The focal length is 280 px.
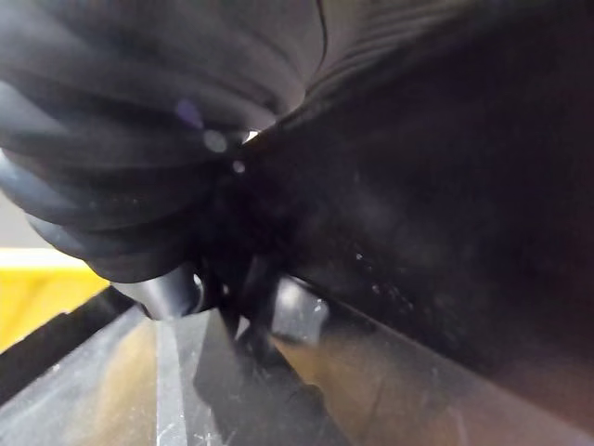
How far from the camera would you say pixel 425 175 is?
79 mm

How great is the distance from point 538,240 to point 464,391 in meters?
0.045

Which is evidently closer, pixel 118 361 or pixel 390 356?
pixel 390 356

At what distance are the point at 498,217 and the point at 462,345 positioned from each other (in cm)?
3.8

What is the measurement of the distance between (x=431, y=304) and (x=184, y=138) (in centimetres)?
8.7

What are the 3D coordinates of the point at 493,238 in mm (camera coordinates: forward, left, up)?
(73, -53, -1)

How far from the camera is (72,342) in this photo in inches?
6.12

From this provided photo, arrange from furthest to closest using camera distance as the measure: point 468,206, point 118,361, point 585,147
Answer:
1. point 118,361
2. point 468,206
3. point 585,147

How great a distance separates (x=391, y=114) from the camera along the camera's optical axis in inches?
2.95

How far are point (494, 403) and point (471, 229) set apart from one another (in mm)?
47

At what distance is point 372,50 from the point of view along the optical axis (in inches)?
2.66

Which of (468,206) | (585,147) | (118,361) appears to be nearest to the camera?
(585,147)

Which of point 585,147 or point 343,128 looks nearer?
point 585,147

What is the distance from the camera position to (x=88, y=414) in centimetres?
10.9

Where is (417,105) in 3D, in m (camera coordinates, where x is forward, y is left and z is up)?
(0.068, -0.031, 0.031)

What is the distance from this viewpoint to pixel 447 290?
0.272 ft

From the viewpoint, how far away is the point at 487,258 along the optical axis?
75mm

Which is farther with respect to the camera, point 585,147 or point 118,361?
point 118,361

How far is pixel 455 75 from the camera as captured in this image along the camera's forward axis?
0.192 feet

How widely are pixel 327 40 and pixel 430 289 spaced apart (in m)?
0.075

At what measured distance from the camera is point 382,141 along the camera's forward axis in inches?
3.29

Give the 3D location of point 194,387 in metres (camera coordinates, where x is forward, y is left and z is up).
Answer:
(0.091, 0.031, -0.050)

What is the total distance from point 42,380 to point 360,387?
16.0 cm
